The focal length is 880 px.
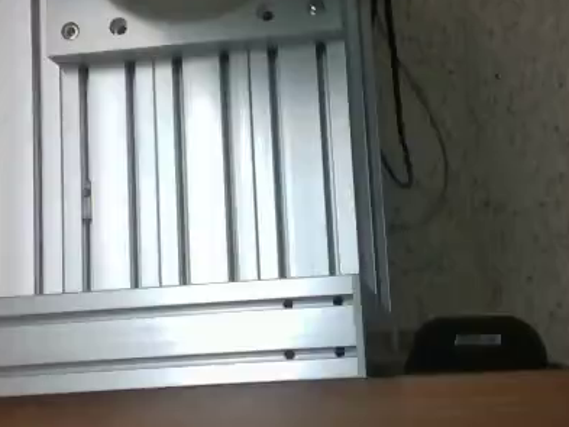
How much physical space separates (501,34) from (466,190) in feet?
0.700

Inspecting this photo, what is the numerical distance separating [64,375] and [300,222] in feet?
0.494

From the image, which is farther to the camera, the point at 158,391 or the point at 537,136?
the point at 537,136

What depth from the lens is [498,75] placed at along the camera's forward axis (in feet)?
3.794

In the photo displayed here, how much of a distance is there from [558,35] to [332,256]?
2.633ft

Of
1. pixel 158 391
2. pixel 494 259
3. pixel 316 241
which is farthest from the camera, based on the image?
pixel 494 259

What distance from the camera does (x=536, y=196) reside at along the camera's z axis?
112.9 centimetres

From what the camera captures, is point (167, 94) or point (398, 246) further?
point (398, 246)

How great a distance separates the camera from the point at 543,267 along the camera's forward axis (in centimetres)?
111.6

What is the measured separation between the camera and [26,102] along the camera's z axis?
494mm

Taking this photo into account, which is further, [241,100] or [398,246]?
[398,246]

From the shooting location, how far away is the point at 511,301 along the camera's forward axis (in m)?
1.116

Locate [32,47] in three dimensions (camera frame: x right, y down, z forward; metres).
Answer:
(-0.140, -0.093, 0.498)

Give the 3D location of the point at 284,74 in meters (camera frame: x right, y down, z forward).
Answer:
(0.000, -0.076, 0.481)

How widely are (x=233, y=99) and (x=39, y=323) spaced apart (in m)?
0.159

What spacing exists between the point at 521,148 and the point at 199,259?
0.764 metres

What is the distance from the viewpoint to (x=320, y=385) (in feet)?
1.648

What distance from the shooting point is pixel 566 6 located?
115.6cm

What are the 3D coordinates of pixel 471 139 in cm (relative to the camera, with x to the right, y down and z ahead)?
(24.3, -9.6, 114.9)

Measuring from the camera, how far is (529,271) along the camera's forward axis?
111.7cm

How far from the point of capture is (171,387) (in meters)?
0.475

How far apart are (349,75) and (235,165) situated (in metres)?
0.079

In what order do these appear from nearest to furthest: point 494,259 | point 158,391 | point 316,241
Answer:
point 316,241
point 158,391
point 494,259
